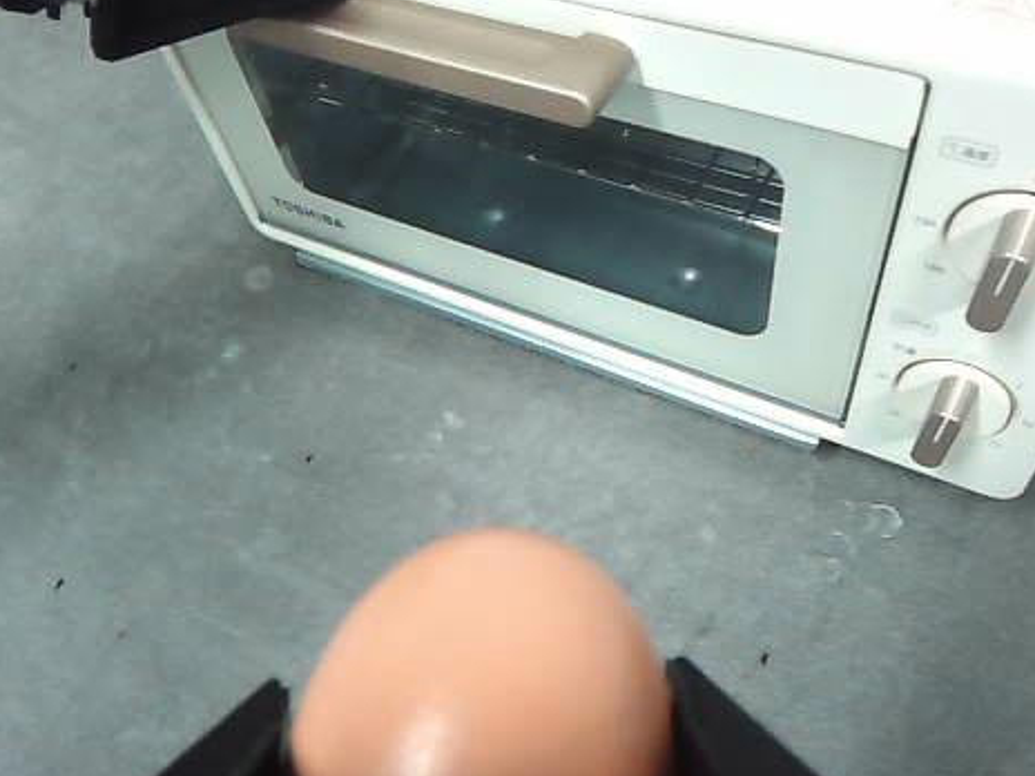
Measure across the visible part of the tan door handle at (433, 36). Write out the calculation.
Real size: about 2.4 cm
Edge pixels: (421, 86), (441, 8)
Size in the image = sqrt((441 - 421)^2 + (86 - 8)^2) = 81 px
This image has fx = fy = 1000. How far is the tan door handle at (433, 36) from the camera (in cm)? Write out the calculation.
Distance from the camera = focal length * real size / size in the image = 1000 * 2.4 / 81 = 29.6 cm
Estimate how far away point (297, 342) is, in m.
0.499
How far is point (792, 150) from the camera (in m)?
0.289
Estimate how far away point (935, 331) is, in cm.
31.4
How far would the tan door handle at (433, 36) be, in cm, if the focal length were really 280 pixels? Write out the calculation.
Distance from the camera = focal length * real size / size in the image = 280 * 2.4 / 81 = 8.3 cm
